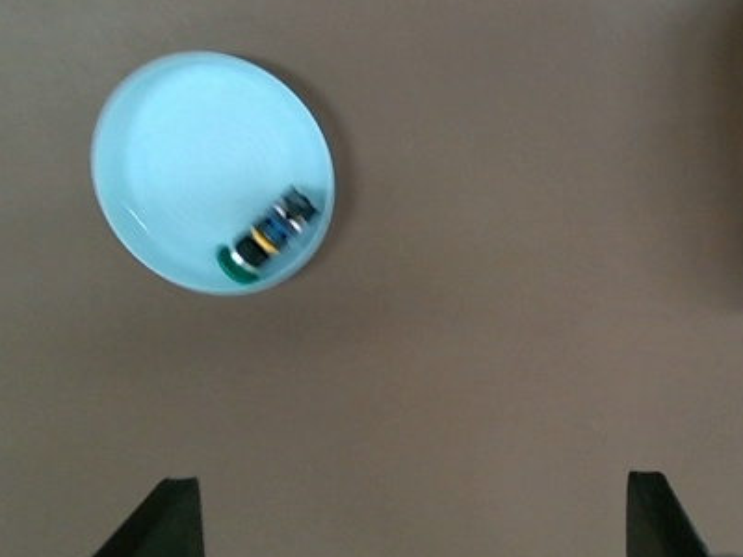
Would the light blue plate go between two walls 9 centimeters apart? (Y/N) N
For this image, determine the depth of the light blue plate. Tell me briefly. The z-distance from the camera to the light blue plate is 55.3 centimeters.
